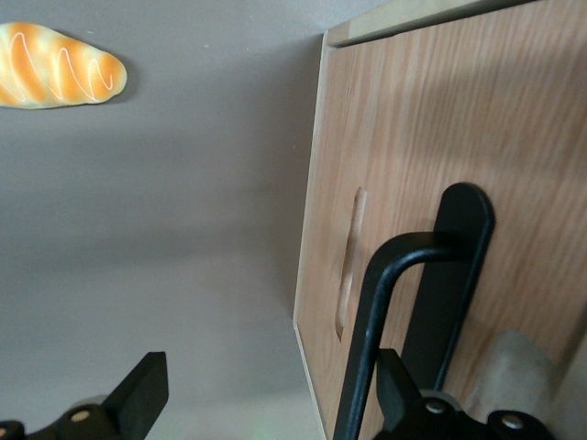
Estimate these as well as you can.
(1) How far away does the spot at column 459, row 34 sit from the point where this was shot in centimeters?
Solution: Roughly 14.1 cm.
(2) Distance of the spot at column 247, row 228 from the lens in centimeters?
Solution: The depth is 39.9 cm.
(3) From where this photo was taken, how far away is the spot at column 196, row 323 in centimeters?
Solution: The camera is 43.5 cm from the spot at column 196, row 323.
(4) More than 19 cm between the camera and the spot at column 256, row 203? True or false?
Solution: True
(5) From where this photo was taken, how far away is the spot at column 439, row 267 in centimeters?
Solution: That's 14.6 cm.
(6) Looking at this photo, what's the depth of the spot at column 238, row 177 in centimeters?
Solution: About 37.5 cm from the camera.
